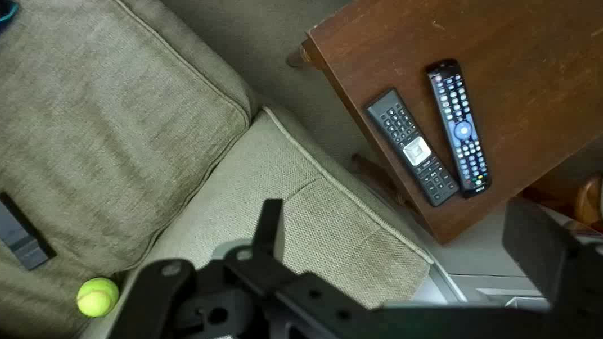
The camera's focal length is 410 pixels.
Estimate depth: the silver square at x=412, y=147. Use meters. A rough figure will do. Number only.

0.59

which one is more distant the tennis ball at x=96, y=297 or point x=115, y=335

tennis ball at x=96, y=297

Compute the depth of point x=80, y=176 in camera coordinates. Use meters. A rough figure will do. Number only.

0.70

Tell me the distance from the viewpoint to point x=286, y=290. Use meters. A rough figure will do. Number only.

0.09

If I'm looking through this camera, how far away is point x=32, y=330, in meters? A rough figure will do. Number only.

0.75

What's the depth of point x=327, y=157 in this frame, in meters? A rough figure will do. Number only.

0.60

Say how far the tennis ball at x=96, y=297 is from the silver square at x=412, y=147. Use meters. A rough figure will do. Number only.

0.59

